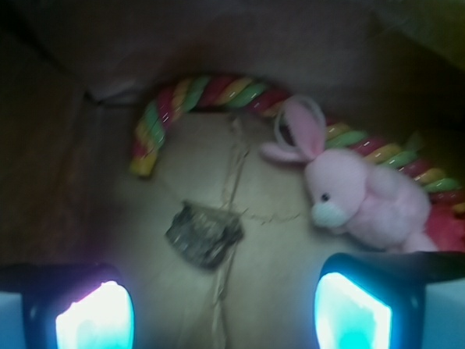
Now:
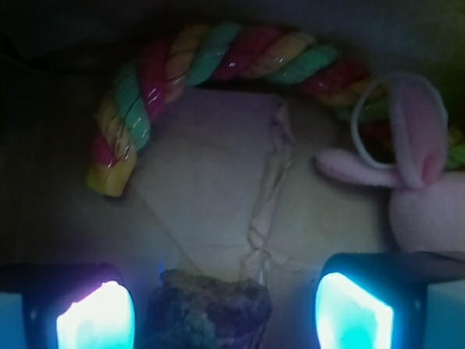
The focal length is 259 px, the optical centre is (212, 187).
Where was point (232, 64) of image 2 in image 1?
[206, 98]
